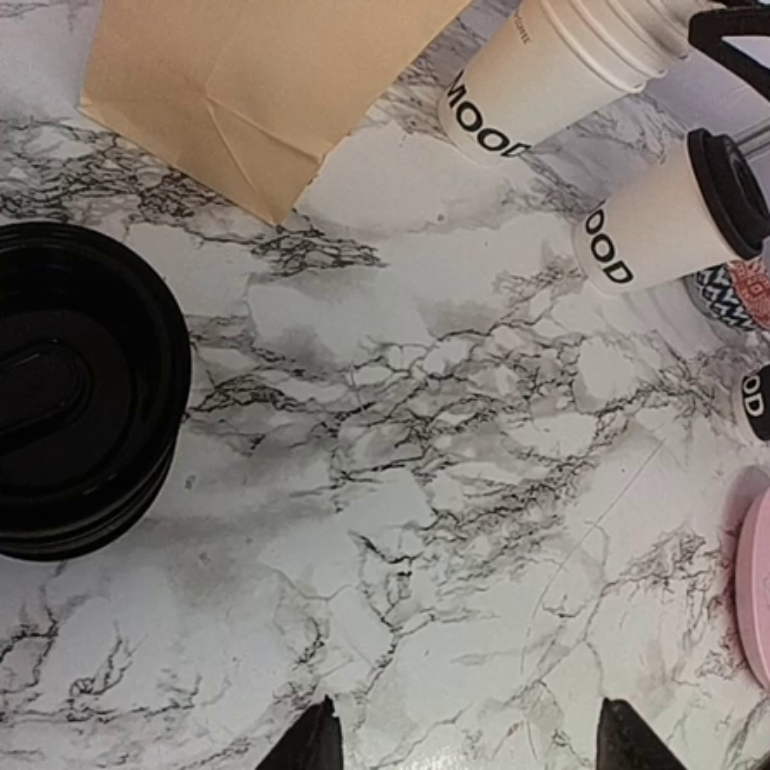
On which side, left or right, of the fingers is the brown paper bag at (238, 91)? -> left
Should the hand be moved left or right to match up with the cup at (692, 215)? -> right
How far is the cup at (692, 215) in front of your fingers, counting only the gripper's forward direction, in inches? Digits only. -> 10.8
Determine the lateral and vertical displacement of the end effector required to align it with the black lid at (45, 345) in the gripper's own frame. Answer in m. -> left: 0.123, then up: 0.051
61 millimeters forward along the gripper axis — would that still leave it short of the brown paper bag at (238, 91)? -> yes
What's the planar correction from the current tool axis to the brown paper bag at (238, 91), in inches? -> left: 3.2, then up: 4.9
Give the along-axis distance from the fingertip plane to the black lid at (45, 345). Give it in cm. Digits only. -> 7.4
